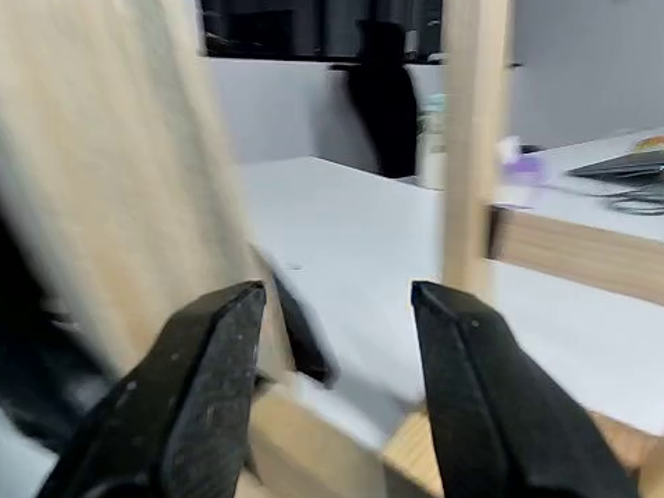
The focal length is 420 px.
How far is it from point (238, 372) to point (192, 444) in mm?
21

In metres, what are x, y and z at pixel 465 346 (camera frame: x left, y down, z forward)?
(-0.021, 0.016, 0.066)

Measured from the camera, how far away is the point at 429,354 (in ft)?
0.27

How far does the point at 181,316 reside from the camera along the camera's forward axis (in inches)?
2.98

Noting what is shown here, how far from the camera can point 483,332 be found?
0.223 feet

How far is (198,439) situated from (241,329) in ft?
0.08

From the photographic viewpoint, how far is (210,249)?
0.10 metres

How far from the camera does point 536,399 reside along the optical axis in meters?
0.06

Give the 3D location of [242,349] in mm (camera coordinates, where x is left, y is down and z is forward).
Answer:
(17, 20, 82)

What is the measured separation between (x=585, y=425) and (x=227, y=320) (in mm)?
58

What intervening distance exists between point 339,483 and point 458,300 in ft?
0.15

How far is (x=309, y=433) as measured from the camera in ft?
0.33

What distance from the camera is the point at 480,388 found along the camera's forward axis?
0.195 feet

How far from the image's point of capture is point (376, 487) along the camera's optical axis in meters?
0.09

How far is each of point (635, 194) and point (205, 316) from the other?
0.74m

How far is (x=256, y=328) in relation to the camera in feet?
0.29

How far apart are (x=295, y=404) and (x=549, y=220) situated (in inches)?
4.99

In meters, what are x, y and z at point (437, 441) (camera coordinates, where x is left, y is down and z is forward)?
(-0.019, 0.035, 0.073)
